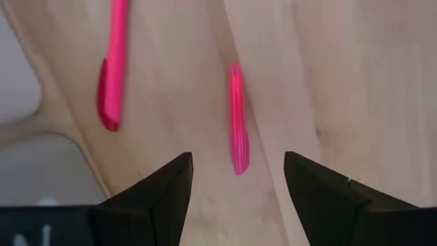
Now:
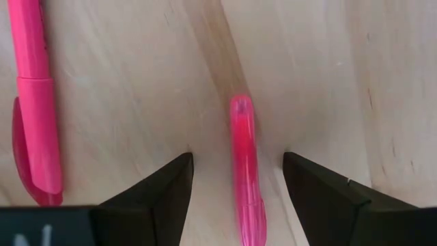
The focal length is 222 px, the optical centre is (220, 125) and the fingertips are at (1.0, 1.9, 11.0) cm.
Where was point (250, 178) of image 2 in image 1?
[241, 117]
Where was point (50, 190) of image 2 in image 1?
[114, 118]
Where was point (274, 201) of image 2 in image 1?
[254, 135]
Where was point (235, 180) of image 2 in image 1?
[230, 117]
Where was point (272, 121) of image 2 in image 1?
[253, 83]
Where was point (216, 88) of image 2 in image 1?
[221, 61]
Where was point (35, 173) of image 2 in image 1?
[108, 105]
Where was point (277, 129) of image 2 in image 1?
[256, 89]
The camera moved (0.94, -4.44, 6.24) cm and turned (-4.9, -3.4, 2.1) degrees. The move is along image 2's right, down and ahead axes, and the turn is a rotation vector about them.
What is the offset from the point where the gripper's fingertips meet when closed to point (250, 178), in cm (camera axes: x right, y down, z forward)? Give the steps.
Match in image 1: (241, 117)
Lens distortion: small
With the camera's turn undone = (241, 117) rotated by (4.9, 3.4, -2.1) degrees = (254, 97)
Disparity in y = 97 − 178 = -81 px
Pixels from centre = 97 − 125 = -28 px
Depth = (focal length × move down − pixels from centre × move ahead) ÷ disparity = (222 × (-4.44) − (-28) × 6.24) ÷ (-81) = (-985.68 − (-174.72)) ÷ (-81) = -810.96 ÷ (-81) = 10.0 cm
Right of the camera = (x − centre x) × depth ÷ focal length = (250 − 220) × 10.0 ÷ 222 = 1.4 cm
Down from the camera = (y − centre y) × depth ÷ focal length = (178 − 125) × 10.0 ÷ 222 = 2.4 cm
Offset = (right, down, depth) − fingertips = (1.4, 2.4, 10.0) − (1.0, 1.9, 11.0) = (0.4, 0.5, -1.0) cm
Between the fingers? yes
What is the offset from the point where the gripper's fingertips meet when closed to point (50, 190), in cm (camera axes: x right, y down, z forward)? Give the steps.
Match in image 1: (114, 118)
Lens distortion: small
With the camera's turn undone = (114, 118) rotated by (4.9, 3.4, -2.1) degrees = (129, 103)
Disparity in y = 103 − 190 = -87 px
Pixels from centre = 103 − 125 = -22 px
Depth = (focal length × move down − pixels from centre × move ahead) ÷ disparity = (222 × (-4.44) − (-22) × 6.24) ÷ (-87) = (-985.68 − (-137.28)) ÷ (-87) = -848.4 ÷ (-87) = 9.8 cm
Right of the camera = (x − centre x) × depth ÷ focal length = (50 − 220) × 9.8 ÷ 222 = -7.5 cm
Down from the camera = (y − centre y) × depth ÷ focal length = (190 − 125) × 9.8 ÷ 222 = 2.9 cm
Offset = (right, down, depth) − fingertips = (-7.5, 2.9, 9.8) − (1.0, 1.9, 11.0) = (-8.5, 1.0, -1.2) cm
Between the fingers? no
